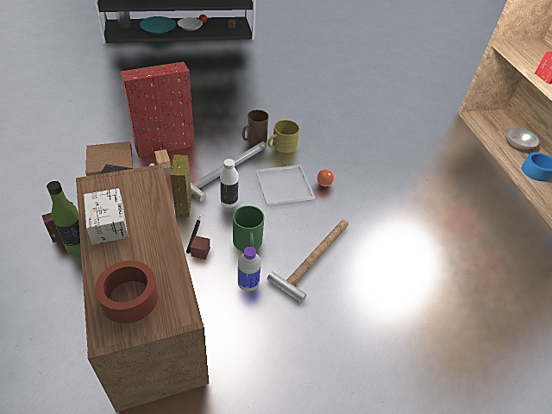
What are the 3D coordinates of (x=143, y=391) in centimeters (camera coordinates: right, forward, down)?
(-27.0, 90.9, 37.5)

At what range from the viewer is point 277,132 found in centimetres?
151.4

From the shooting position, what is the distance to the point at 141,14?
221.1cm

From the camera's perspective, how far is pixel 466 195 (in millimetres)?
1479

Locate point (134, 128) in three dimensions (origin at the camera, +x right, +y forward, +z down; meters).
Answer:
(-0.445, 1.399, -0.245)

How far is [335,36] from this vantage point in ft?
7.224

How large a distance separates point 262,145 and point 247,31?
86.9cm

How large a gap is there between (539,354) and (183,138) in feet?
3.948

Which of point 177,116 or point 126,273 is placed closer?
point 126,273

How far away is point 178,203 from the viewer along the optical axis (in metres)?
1.278

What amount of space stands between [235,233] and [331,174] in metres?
0.395

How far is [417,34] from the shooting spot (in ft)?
7.520

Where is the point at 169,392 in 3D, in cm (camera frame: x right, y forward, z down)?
(-22.8, 95.6, 39.8)

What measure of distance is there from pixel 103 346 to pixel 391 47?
1.934m

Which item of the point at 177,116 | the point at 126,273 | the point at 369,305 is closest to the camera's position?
the point at 126,273

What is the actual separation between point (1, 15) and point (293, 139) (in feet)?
5.264

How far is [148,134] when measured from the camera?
1435 millimetres

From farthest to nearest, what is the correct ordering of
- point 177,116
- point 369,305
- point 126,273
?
point 177,116
point 369,305
point 126,273

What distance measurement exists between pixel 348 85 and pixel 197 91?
24.83 inches

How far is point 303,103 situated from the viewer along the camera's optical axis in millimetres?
1781

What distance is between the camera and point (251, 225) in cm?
129.0
